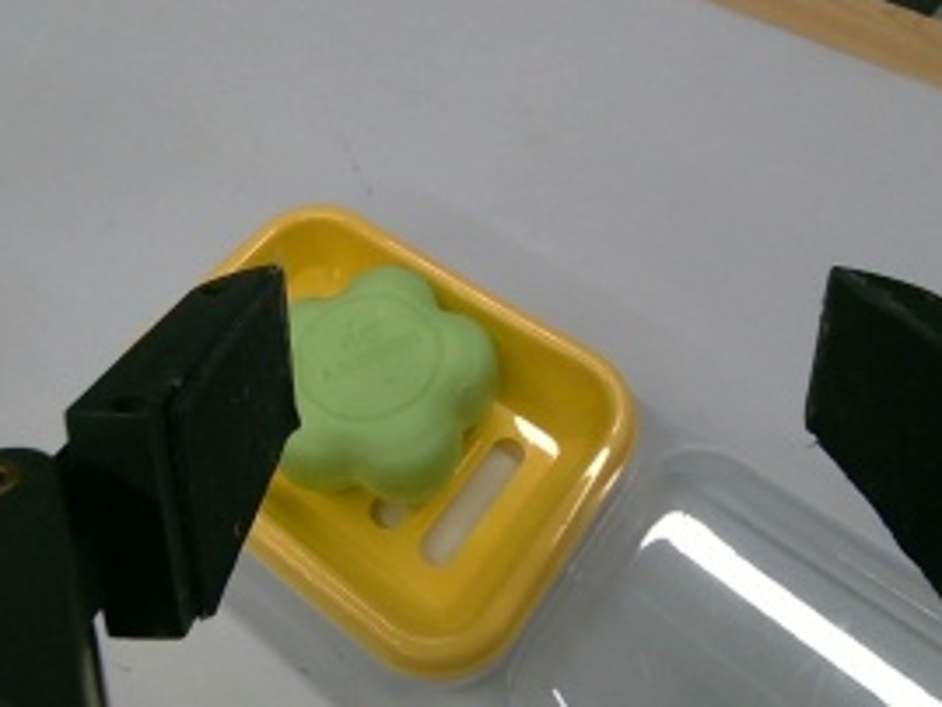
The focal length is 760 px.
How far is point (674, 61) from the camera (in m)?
0.331
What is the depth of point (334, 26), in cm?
35.1
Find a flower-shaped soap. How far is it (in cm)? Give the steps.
Pixel: (397, 362)
Endpoints: (383, 498), (398, 271)
Apparent size = √((398 - 383)² + (498 - 271)²) = 227 px
Real size ≈ 6.3 cm
Distance from the camera = focal length × real size / apparent size = 760 × 6.3 / 227 = 21.1 cm
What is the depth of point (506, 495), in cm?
21.4
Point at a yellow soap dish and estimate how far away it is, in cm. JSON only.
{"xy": [428, 586], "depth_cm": 20.0}
